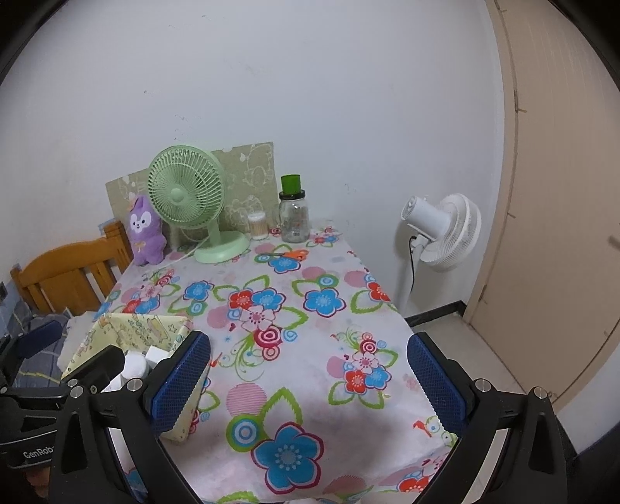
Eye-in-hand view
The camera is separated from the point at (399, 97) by 62.1 cm.
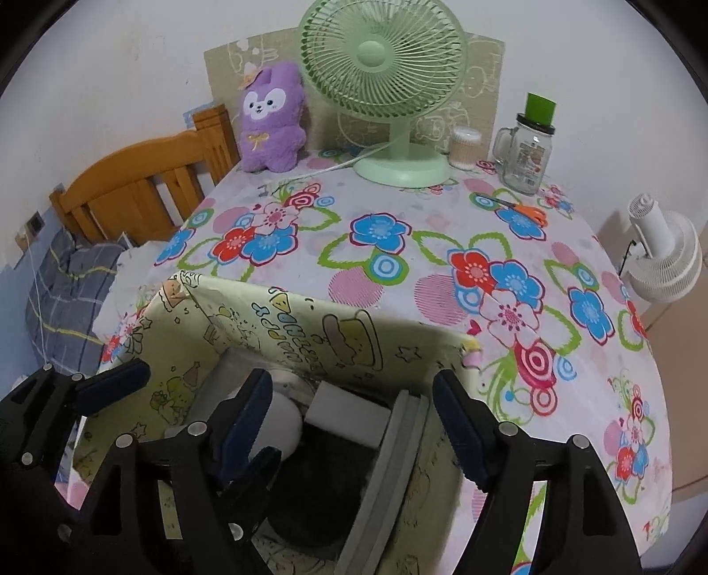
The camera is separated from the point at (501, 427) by 7.0 cm.
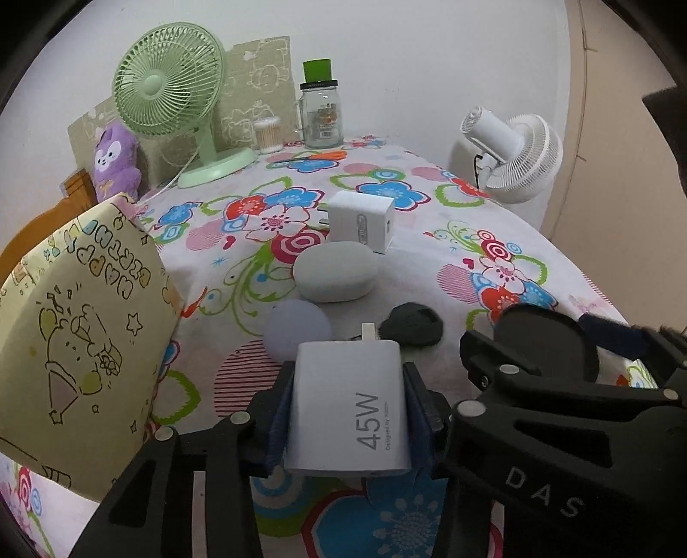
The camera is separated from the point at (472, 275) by 17.3 cm.
